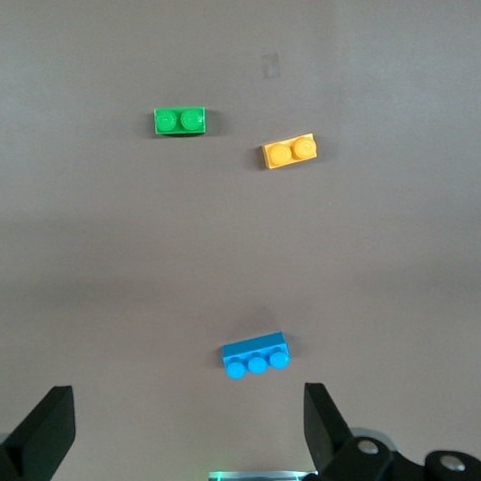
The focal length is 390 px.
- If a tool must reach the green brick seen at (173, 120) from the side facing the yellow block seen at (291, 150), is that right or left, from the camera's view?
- Right.
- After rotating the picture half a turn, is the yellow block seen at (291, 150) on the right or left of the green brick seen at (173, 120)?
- Left.
